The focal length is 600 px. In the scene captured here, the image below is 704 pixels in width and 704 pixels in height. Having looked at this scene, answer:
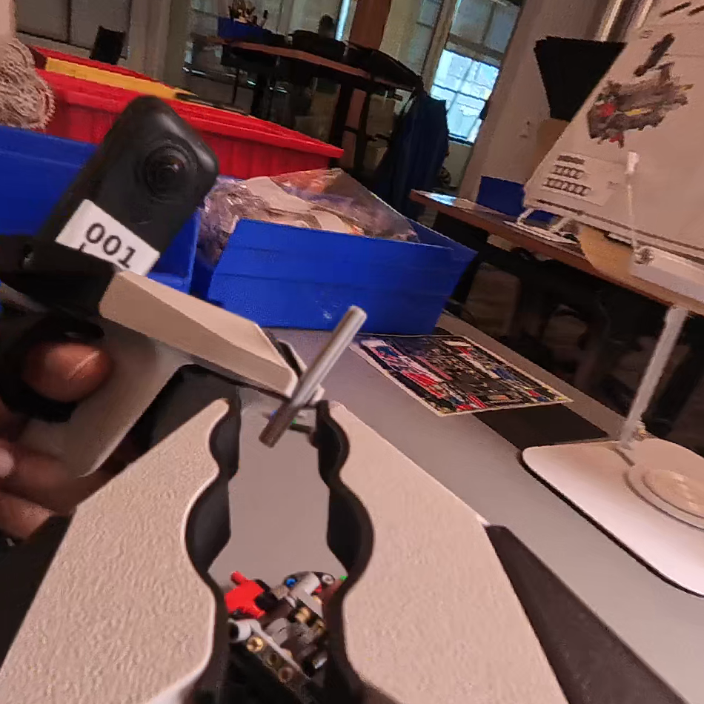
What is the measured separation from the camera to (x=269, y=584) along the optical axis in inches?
10.88

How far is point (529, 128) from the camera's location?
5.504 m

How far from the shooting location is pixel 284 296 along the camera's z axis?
59.6cm

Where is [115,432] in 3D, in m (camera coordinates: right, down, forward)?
(-0.067, 0.023, 0.157)

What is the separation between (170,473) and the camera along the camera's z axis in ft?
0.325

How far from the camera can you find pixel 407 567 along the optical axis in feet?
0.271

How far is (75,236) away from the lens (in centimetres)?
24.8

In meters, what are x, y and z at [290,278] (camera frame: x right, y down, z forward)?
(-0.067, -0.063, 0.588)

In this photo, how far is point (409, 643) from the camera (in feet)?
0.230

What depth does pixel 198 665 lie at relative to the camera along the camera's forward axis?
0.064 m

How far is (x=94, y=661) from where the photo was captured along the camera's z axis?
6.3 cm

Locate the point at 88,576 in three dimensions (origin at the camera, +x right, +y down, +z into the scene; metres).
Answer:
(-0.038, 0.032, 0.075)
